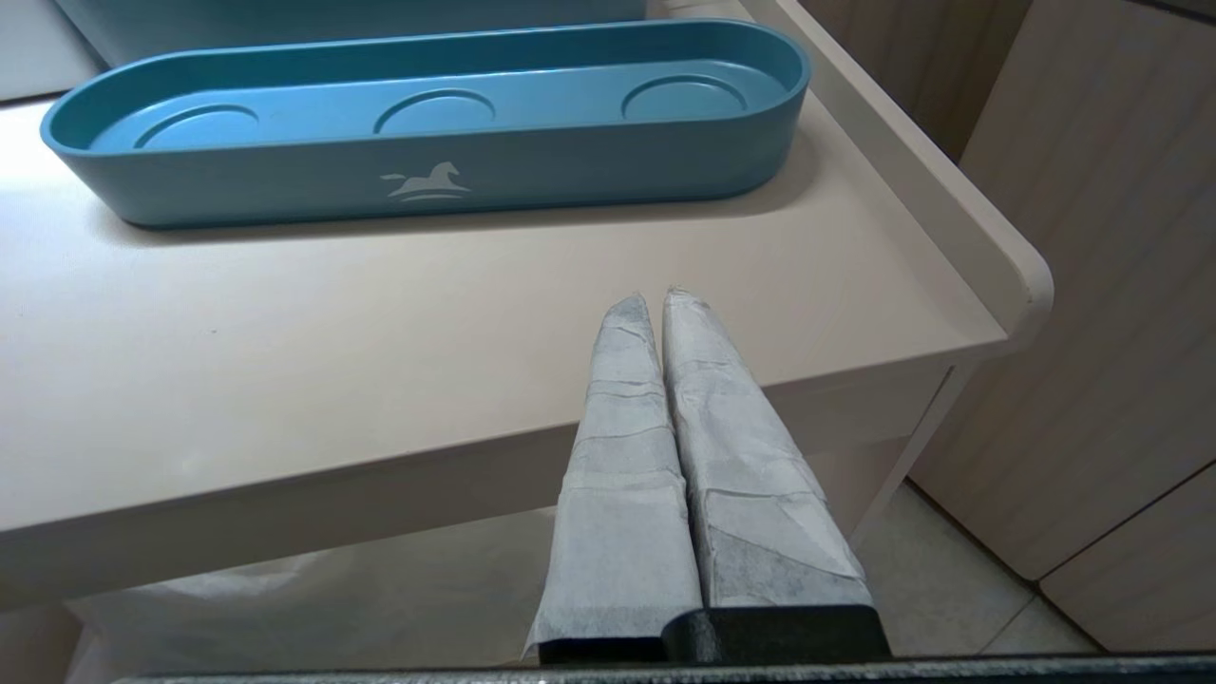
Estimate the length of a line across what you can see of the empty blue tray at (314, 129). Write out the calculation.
True span ≈ 36.2 cm
Edges: (46, 144), (801, 103)
Span in the image = √((801 − 46)² + (144 − 103)²) = 756 px
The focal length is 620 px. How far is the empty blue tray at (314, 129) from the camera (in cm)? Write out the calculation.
Depth = focal length × true span / span in the image = 620 × 36.2 / 756 = 29.7 cm
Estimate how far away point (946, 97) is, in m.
0.90
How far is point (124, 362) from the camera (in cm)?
26.6
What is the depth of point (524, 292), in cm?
27.9
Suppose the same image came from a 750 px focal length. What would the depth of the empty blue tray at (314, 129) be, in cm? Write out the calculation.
Depth = focal length × true span / span in the image = 750 × 36.2 / 756 = 35.9 cm
